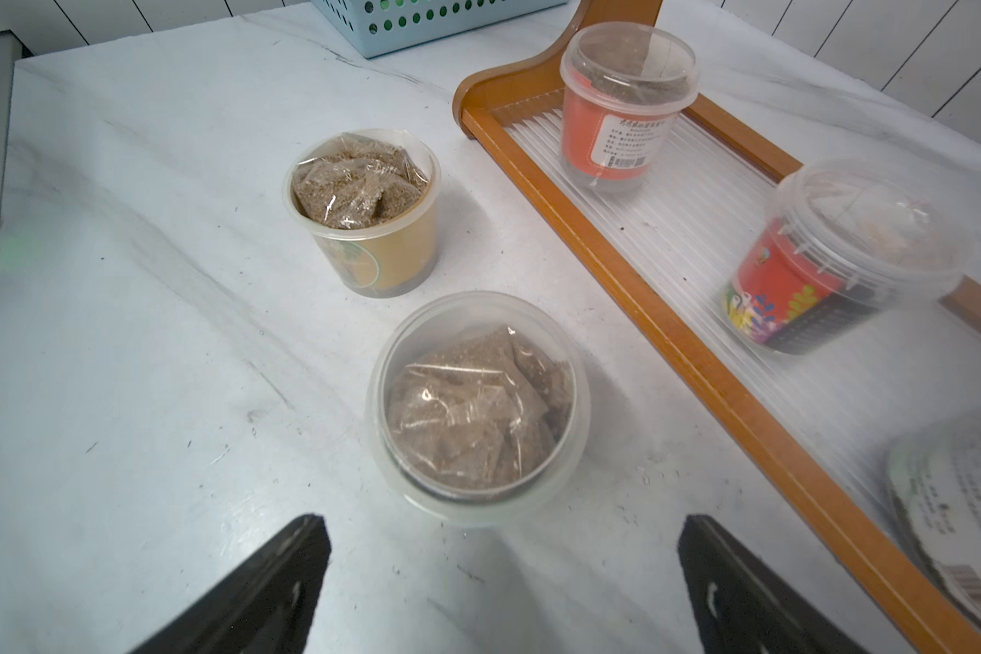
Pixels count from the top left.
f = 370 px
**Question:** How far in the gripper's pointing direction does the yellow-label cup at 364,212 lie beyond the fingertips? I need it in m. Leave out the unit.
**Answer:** 0.121

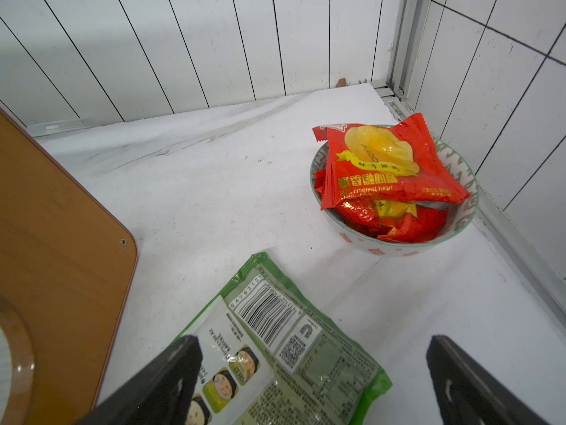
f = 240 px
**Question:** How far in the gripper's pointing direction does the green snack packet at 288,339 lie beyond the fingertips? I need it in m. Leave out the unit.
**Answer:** 0.040

